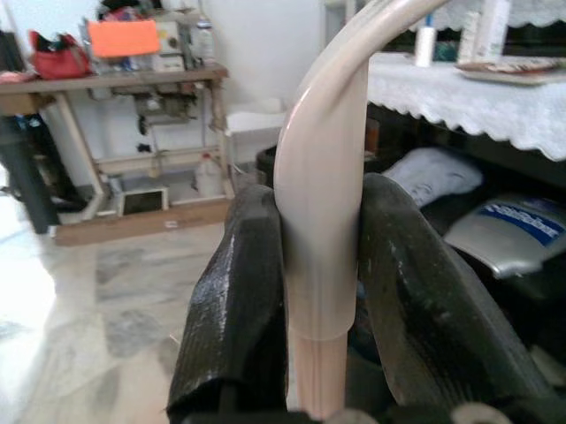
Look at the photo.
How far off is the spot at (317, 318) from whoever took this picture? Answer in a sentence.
The depth is 100 millimetres.
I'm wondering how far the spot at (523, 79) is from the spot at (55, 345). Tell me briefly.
About 1417 millimetres apart.
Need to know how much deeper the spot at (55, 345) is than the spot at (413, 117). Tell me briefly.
Around 204 millimetres, I think.
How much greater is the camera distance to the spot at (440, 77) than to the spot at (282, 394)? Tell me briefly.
Roughly 769 millimetres.
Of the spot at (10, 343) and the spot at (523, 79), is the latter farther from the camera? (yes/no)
No.
